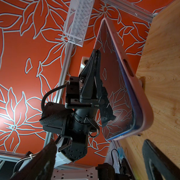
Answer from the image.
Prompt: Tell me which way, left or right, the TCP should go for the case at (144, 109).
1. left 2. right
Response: 2

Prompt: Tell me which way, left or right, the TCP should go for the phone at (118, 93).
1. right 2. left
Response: 1

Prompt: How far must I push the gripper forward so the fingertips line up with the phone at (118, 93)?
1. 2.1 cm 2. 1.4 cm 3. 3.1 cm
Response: 3

